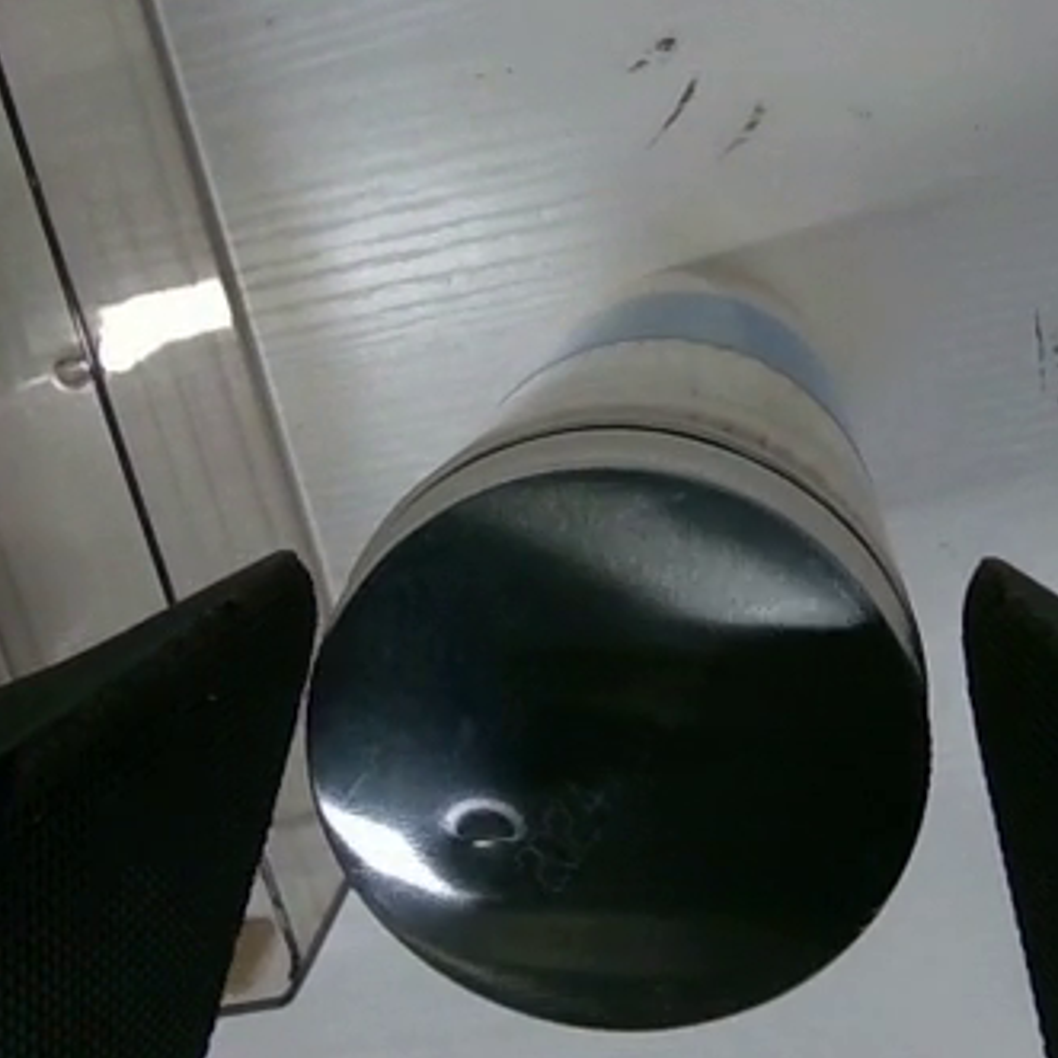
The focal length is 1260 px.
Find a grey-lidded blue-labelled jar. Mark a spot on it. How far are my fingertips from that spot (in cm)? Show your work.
Where the fingertips would meet: pixel (634, 584), depth: about 14.9 cm
Grey-lidded blue-labelled jar: pixel (624, 743), depth: about 11.1 cm
Ahead = object depth - fingertip depth = 11.1 - 14.9 = -3.8 cm
Right of the fingertips: about 0.1 cm
Down from the fingertips: about 0.9 cm
Total distance = sqrt(ahead^2 + right^2 + down^2) = sqrt((-3.8)^2 + 0.1^2 + 0.9^2) = 3.9 cm
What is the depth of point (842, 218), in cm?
24.8
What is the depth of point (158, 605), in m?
0.274
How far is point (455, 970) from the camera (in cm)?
11.8
